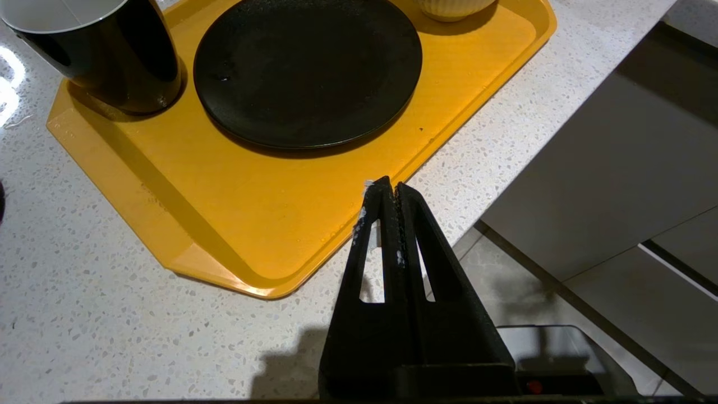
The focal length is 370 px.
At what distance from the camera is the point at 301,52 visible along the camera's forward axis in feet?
1.152

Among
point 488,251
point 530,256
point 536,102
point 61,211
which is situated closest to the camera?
point 61,211

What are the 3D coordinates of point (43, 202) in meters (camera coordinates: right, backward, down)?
(-0.260, -0.302, -0.002)

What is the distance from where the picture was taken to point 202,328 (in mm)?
256

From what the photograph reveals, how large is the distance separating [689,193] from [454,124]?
521 millimetres

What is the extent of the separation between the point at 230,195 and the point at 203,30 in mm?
201

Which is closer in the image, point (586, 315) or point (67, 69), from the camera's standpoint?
point (67, 69)

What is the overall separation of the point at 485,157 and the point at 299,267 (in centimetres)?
17.9

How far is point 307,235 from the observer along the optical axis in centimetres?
28.5

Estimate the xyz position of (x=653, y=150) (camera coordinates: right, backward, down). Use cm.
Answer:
(46.6, -57.3, -8.6)

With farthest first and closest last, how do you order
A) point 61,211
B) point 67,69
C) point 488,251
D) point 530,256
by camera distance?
point 488,251 > point 530,256 > point 61,211 > point 67,69

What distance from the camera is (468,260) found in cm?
117.1

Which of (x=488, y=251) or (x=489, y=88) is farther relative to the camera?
(x=488, y=251)

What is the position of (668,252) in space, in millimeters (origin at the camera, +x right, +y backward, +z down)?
(588, -687, 90)

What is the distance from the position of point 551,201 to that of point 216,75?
0.762 metres

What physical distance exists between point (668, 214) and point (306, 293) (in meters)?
0.682

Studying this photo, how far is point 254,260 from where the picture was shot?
0.277 m

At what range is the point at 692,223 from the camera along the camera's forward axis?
0.607m

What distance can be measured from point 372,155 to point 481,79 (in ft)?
0.437

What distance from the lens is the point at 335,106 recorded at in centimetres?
32.3

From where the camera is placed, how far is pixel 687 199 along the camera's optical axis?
23.09 inches

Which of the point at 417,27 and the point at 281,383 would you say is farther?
the point at 417,27

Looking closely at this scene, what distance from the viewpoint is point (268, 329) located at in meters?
0.255
